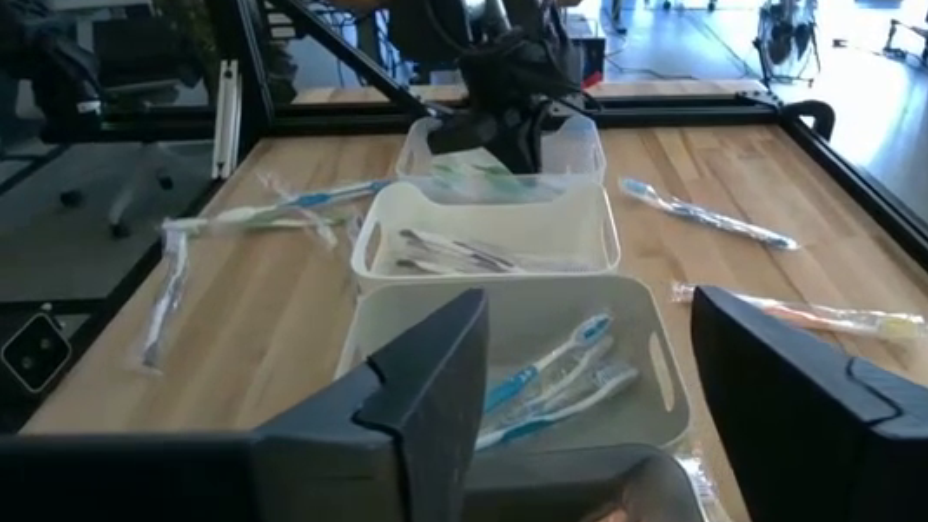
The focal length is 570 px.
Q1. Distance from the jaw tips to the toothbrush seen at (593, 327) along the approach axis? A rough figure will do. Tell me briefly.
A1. Estimated 0.24 m.

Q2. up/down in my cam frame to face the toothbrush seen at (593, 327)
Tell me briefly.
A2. That's a move down.

